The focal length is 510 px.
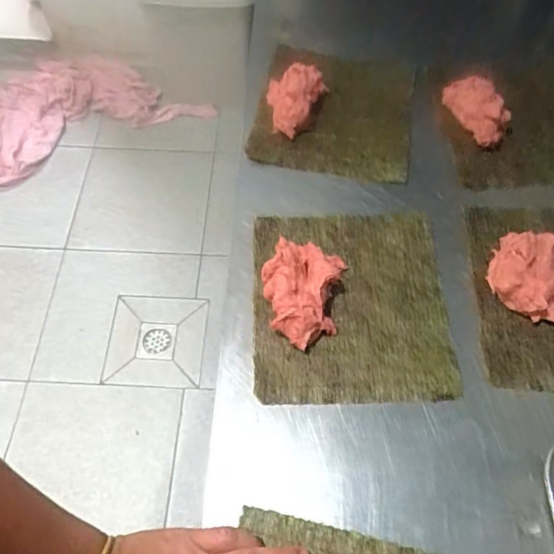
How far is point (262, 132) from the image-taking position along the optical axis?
2.007ft

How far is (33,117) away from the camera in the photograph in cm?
180.7

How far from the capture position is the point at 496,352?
0.476m

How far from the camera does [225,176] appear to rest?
1605 mm

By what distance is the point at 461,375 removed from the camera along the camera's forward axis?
46.2cm

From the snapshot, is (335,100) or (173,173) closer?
(335,100)

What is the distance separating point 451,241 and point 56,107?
1.588 meters

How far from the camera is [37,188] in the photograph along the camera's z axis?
157.6cm

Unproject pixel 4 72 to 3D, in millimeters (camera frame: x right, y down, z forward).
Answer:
(-920, -692, 1739)

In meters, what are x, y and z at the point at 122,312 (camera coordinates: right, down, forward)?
(-0.426, 0.098, 1.420)

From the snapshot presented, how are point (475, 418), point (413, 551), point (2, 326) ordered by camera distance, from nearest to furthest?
point (413, 551) < point (475, 418) < point (2, 326)

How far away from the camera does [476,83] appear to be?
2.037 feet

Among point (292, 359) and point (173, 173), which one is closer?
point (292, 359)

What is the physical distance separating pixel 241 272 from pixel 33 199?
4.211 ft

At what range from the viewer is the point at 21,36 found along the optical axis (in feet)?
5.900

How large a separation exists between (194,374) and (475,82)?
0.966 meters

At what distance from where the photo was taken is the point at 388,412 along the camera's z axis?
17.63 inches

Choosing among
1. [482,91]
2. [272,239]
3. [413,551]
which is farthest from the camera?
[482,91]

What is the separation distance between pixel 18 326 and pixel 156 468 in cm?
56.3

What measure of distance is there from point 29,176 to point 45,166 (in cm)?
6.8

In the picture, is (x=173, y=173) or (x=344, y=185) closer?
(x=344, y=185)

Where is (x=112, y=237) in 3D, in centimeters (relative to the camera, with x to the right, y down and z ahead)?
(-49.6, -11.9, 155.5)

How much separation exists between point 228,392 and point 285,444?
0.222 feet
